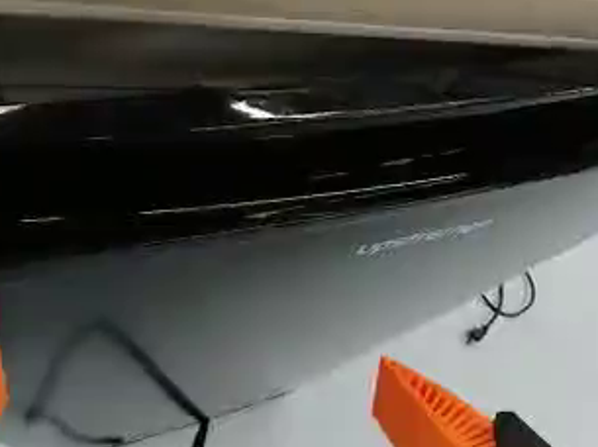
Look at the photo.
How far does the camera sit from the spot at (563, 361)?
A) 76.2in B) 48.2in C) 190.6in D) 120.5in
B) 48.2in
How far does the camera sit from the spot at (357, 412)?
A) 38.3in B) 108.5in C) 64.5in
A) 38.3in
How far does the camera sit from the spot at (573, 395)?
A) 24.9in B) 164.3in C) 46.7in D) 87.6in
C) 46.7in
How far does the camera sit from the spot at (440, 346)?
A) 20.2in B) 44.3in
B) 44.3in
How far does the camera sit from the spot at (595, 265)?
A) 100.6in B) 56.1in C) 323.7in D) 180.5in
B) 56.1in
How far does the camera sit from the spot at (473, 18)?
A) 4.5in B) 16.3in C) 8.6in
C) 8.6in
